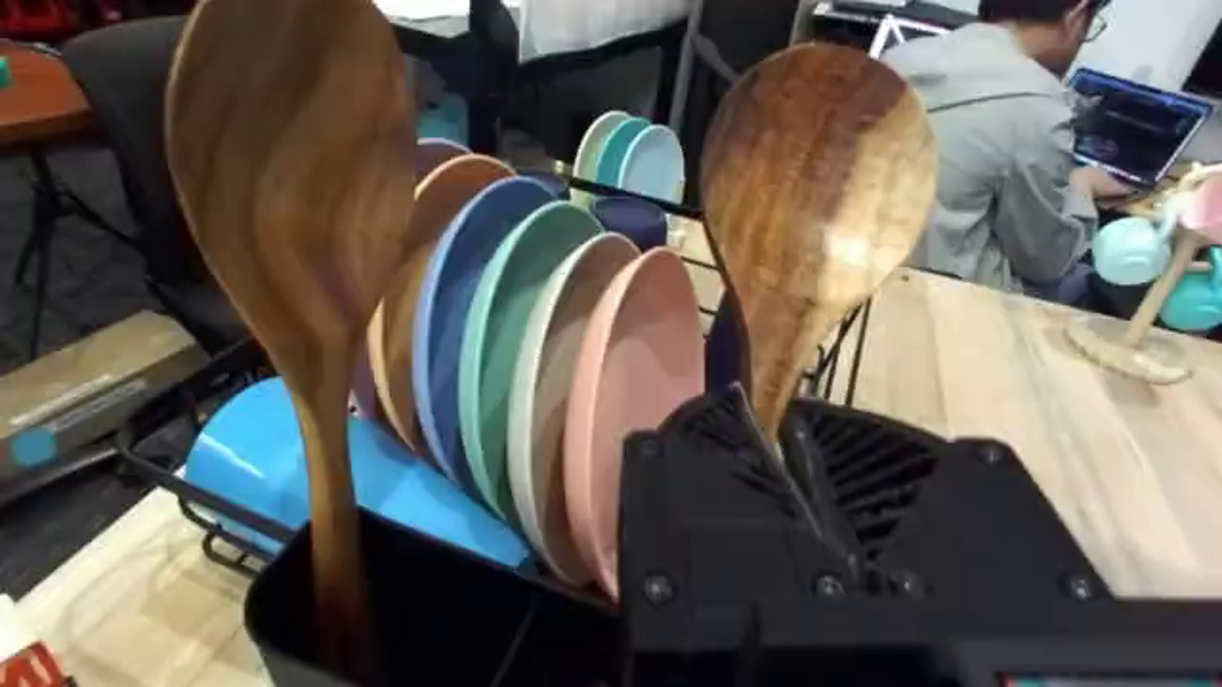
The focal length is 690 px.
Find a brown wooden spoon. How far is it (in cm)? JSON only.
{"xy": [812, 191], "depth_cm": 21.0}
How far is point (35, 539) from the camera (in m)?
1.333
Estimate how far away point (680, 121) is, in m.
2.248
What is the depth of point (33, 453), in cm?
141.9
